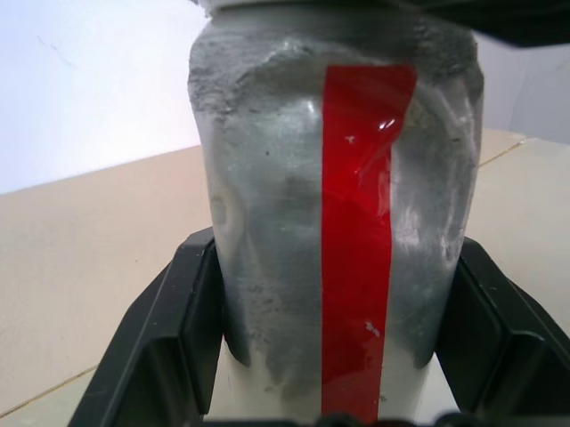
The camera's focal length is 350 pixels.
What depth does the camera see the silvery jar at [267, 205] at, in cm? 5.9 cm
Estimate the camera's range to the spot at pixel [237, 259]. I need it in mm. 64 mm
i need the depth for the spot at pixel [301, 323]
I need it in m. 0.065 m
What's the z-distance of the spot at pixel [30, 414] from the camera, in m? 0.204 m
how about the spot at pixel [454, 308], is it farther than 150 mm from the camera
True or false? False
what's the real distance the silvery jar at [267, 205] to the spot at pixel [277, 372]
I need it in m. 0.036 m
